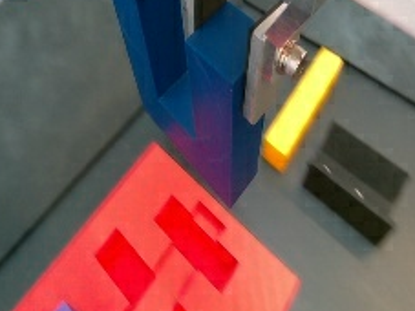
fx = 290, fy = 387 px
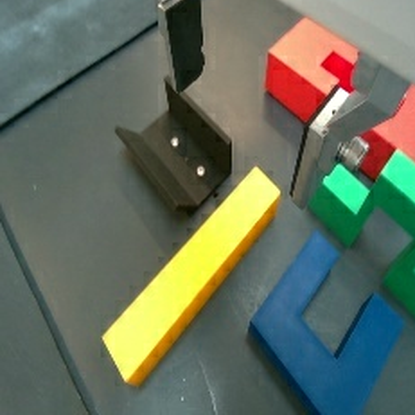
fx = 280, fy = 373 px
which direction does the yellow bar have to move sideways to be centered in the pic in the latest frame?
Right

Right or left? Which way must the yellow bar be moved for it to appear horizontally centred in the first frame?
Left

